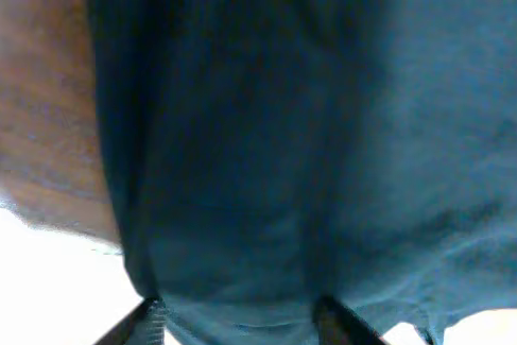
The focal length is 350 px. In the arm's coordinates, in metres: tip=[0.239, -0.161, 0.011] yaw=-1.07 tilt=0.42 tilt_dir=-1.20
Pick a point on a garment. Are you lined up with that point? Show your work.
Garment: at (335, 132)
Where the gripper would land: (203, 261)
Offset right in the image: about 0.044 m
Offset up in the image: about 0.040 m
Image right, in the arm's axes = (cos(yaw), sin(yaw)) = (cos(-1.07), sin(-1.07)) = (0.480, -0.877)
Image up, in the arm's axes = (-sin(yaw), cos(yaw)) = (0.877, 0.480)
Move = offset right * image right + offset up * image up = 0.044 * (0.480, -0.877) + 0.040 * (0.877, 0.480) = (0.056, -0.019) m
Target = tip + move = (0.239, -0.161) + (0.056, -0.019) = (0.295, -0.180) m
Length of the move = sqrt(0.056^2 + (-0.019)^2) = 0.059 m
Lined up (within 0.02 m)? 0.059 >= 0.02, so no
